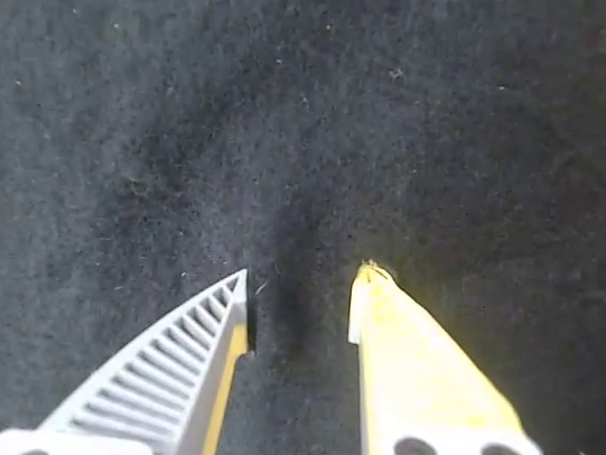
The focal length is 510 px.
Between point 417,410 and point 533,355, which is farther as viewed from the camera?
point 533,355

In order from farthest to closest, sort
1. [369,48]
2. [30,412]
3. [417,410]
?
1. [30,412]
2. [369,48]
3. [417,410]

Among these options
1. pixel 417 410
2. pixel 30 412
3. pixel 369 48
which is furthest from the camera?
pixel 30 412

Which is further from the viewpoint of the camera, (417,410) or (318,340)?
(318,340)

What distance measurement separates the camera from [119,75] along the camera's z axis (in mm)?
128

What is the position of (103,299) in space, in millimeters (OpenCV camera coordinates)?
(-54, 20, 138)

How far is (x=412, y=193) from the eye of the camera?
0.128 m

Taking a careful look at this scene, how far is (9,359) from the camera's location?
14.3 centimetres

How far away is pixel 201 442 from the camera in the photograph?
8.8 cm

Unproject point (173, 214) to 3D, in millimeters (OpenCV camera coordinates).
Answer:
(-34, -3, 133)

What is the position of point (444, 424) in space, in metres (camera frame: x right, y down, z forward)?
(0.021, 0.030, 0.080)

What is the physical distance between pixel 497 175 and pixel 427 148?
0.71 inches

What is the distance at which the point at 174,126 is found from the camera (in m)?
0.129

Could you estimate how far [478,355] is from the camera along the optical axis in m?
0.134

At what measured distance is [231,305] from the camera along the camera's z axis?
0.363ft

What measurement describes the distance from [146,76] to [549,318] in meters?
0.118

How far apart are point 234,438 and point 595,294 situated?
0.328ft

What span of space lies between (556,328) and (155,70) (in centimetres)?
11.9

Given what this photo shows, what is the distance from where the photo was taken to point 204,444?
90 mm

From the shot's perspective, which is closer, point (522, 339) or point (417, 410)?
point (417, 410)

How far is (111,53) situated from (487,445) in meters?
0.119

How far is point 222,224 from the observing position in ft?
0.436

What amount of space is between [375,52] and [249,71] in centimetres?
3.1
